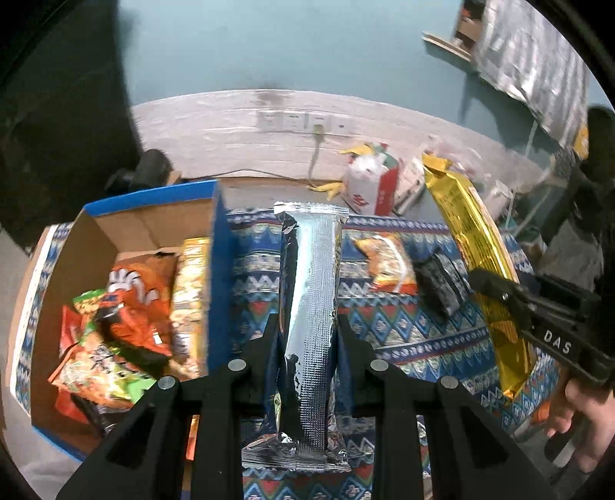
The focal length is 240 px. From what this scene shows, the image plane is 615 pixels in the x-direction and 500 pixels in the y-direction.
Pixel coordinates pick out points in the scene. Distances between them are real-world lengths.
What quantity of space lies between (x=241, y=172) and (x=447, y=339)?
2.990 ft

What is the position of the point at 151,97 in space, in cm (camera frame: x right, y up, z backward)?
(-55.3, 57.9, -55.5)

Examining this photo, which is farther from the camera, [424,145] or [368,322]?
[424,145]

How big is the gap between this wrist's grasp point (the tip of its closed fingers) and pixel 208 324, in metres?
0.073

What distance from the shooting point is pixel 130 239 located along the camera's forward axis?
0.285 metres

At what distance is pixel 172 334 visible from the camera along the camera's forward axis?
215 millimetres

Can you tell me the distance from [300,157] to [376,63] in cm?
47.0

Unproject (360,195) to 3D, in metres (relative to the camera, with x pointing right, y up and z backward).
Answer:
(0.187, 0.217, -0.767)

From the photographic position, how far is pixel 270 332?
0.330ft

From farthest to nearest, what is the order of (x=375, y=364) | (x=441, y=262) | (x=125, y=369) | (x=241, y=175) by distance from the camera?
1. (x=241, y=175)
2. (x=441, y=262)
3. (x=125, y=369)
4. (x=375, y=364)

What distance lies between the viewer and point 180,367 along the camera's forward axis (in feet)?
0.639

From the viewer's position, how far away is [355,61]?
21.28 inches

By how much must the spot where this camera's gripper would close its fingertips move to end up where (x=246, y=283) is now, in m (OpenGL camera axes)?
(-0.073, 0.005, -0.153)

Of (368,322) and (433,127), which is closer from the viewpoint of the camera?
(368,322)

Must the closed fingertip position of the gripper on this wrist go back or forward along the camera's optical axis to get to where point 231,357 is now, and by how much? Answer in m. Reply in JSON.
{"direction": "forward", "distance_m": 0.097}

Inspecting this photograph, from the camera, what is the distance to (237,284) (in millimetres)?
287

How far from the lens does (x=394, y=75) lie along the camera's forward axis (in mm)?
568

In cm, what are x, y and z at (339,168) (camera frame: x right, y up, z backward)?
(13.9, 37.2, -91.2)

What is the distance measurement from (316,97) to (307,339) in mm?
802

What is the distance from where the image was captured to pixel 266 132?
0.765 metres

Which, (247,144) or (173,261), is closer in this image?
(173,261)

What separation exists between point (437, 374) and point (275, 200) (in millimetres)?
821

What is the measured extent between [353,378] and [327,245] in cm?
7.5

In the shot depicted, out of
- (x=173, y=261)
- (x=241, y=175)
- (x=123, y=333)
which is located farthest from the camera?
(x=241, y=175)

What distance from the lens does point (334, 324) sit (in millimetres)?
106

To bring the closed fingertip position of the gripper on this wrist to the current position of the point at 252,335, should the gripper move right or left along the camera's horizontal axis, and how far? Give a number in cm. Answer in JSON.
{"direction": "left", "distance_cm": 5.8}

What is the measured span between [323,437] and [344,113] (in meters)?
0.868
